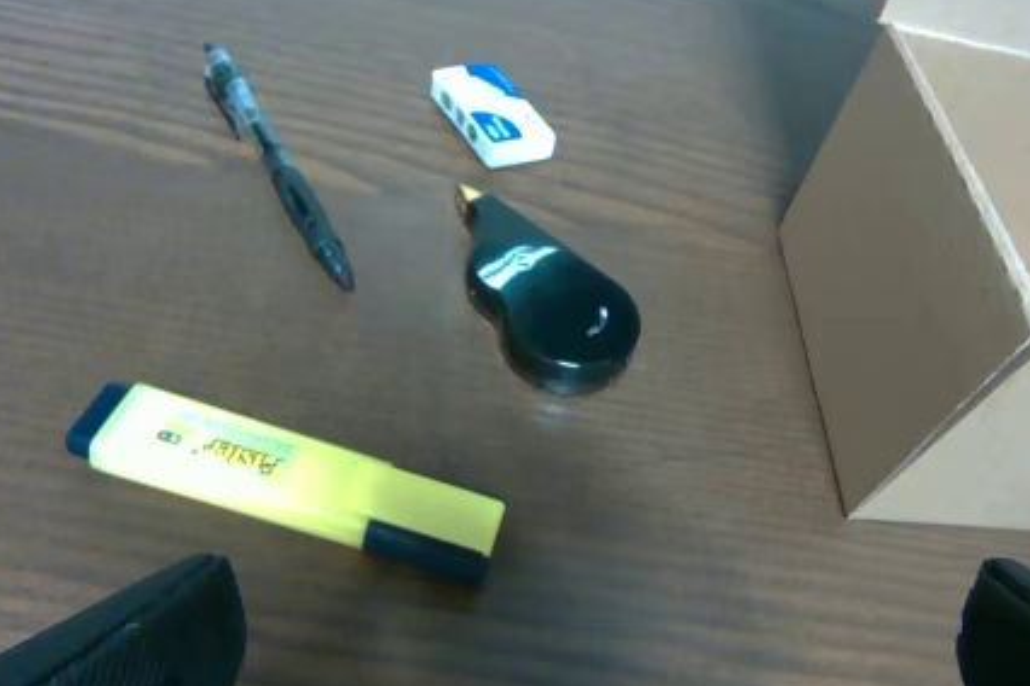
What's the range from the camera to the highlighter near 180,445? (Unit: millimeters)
207 millimeters

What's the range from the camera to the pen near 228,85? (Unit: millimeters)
307 millimeters

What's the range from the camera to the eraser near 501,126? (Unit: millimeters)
315 millimeters

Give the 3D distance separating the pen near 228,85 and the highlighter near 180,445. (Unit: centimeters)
16.5 centimeters

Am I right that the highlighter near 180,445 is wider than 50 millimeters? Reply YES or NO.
NO

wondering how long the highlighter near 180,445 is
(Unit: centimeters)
11.5 centimeters

